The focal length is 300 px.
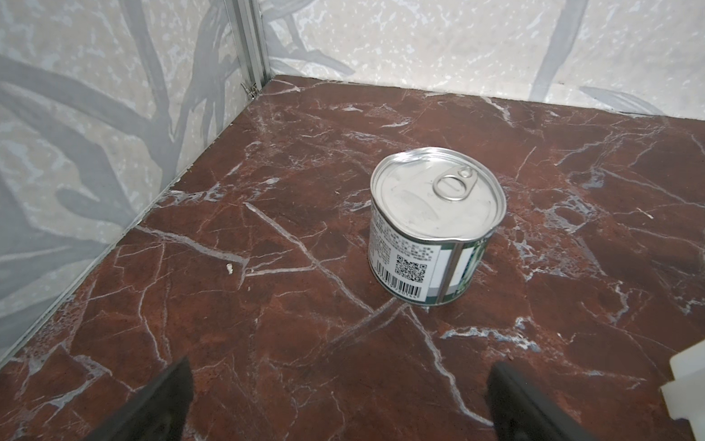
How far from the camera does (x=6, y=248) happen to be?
0.216 m

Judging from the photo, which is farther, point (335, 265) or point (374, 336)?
point (335, 265)

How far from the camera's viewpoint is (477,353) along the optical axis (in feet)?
0.600

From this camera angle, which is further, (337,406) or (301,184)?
(301,184)

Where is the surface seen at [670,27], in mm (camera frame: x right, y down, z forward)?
(331, -189, 325)

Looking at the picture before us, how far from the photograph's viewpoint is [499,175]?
282mm

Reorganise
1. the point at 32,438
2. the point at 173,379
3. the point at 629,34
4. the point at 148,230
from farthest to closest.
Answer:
the point at 629,34 → the point at 148,230 → the point at 32,438 → the point at 173,379

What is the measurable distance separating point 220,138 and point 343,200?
0.533 feet

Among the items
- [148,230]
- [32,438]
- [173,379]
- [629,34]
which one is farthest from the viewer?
[629,34]

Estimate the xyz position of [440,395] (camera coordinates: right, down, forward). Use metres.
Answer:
(0.047, 0.087, 0.169)

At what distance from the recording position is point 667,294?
0.207m

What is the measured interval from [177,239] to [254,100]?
8.30 inches

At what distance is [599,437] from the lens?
0.520 ft

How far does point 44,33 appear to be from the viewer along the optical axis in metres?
0.210

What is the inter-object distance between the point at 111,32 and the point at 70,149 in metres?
0.104

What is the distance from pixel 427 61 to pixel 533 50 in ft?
0.403

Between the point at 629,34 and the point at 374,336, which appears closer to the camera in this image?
the point at 374,336

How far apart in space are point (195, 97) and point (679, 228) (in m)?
0.483

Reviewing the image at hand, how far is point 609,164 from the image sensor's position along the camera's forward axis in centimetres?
29.1

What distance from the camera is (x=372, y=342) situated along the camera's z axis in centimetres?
18.6

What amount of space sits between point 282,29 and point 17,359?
42.4 cm

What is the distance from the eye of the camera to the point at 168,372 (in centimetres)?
8.5

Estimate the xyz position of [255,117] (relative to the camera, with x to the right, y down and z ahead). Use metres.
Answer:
(-0.116, -0.114, 0.350)
